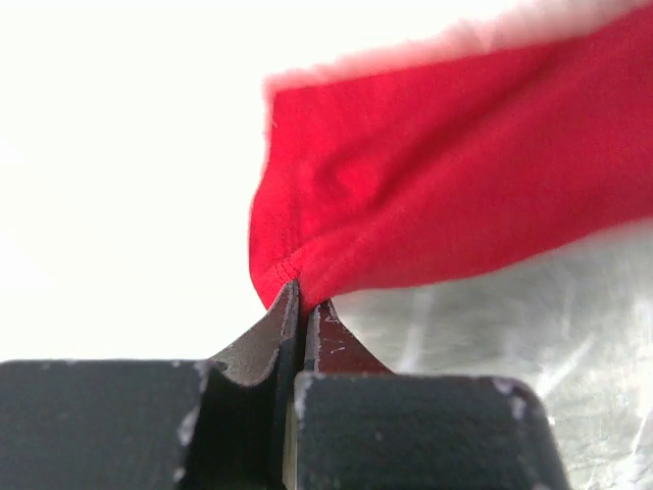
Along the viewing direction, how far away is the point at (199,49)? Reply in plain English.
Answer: That's 22.0 centimeters.
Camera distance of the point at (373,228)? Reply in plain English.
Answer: Maybe 19.8 centimeters.
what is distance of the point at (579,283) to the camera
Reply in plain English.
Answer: Close to 20.1 centimeters.
